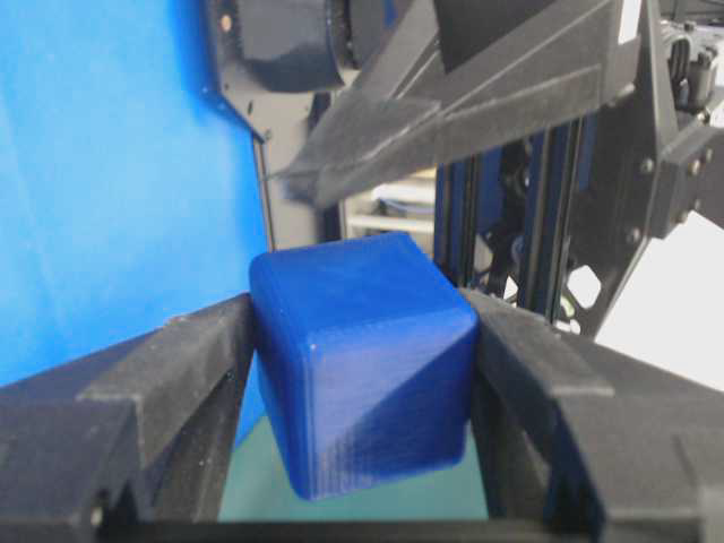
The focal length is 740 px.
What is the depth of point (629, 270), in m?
0.247
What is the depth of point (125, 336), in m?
0.493
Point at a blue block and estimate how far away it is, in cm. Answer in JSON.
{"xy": [360, 362], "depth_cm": 13.9}
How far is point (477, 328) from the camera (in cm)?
14.0
